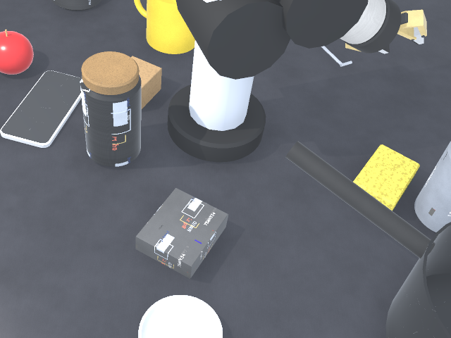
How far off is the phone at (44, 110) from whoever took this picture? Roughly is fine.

765 millimetres

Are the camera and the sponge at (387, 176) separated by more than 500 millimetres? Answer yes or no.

Yes

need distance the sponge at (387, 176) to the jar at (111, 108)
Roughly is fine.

360 millimetres

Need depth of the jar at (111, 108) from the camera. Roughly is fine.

640 millimetres

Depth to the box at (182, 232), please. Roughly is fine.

634 millimetres

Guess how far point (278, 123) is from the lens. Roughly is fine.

815 millimetres

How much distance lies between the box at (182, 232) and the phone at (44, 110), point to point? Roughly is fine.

284 millimetres

